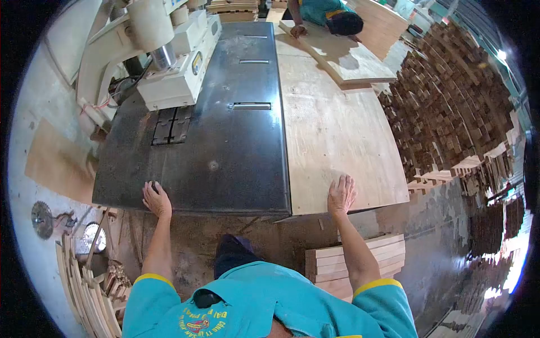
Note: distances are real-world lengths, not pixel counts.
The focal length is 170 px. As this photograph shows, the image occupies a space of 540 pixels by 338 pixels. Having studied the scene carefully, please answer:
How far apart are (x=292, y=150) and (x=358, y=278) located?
48.6 cm

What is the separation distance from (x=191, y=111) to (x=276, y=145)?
1.332 feet

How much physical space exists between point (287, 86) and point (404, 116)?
1005 millimetres

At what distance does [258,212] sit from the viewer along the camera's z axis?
0.575m

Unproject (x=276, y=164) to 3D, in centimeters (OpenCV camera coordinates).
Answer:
(1.2, -2.3, 61.6)

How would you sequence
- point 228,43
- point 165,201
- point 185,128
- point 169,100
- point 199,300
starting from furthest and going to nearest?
1. point 228,43
2. point 185,128
3. point 169,100
4. point 165,201
5. point 199,300

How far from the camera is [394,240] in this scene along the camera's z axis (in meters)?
1.032

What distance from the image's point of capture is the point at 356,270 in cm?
32.6

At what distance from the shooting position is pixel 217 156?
2.006 feet

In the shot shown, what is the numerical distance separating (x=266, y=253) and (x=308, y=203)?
829 millimetres

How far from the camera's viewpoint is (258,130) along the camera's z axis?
0.663m

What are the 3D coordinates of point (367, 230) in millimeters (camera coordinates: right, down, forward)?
(882, 544, 1370)

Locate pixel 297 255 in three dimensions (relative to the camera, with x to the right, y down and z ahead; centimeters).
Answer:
(19.0, 65.3, 122.4)

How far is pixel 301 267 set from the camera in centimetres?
121.8

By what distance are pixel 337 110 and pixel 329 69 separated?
0.946 feet

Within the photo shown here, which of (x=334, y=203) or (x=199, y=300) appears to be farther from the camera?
(x=334, y=203)

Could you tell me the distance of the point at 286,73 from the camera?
790 millimetres

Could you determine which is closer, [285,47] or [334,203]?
[334,203]

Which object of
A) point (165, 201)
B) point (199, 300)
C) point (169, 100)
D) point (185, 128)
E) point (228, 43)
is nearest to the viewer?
point (199, 300)

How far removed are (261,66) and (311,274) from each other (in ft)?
4.263

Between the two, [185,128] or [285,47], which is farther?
[285,47]

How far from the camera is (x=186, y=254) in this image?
1.154m

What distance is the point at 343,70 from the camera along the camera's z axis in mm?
803
